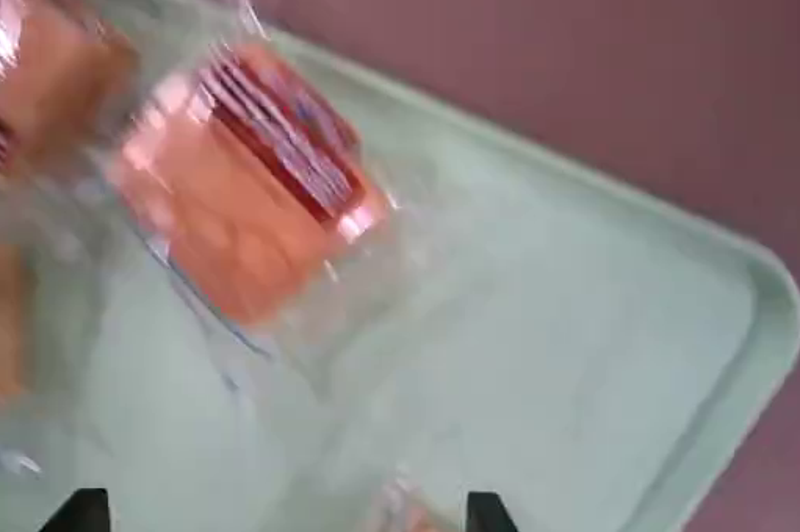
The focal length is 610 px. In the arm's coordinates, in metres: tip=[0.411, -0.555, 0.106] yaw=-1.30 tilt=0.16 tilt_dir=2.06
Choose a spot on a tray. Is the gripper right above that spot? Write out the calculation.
Tray: pixel (619, 337)
Where the gripper would land: (346, 383)
Error right in the image ≈ 0.105 m
Error up in the image ≈ 0.024 m
Image right, in the arm's axes = (cos(yaw), sin(yaw)) = (cos(-1.30), sin(-1.30)) = (0.267, -0.964)
Image up, in the arm's axes = (-sin(yaw), cos(yaw)) = (0.964, 0.267)
Move = error right * image right + error up * image up = 0.105 * (0.267, -0.964) + 0.024 * (0.964, 0.267) = (0.051, -0.095) m
New position = tip + move = (0.411, -0.555) + (0.051, -0.095) = (0.462, -0.650) m
Length of the move = sqrt(0.051^2 + (-0.095)^2) = 0.108 m
Lined up (within 0.02 m)? 0.108 >= 0.02, so no
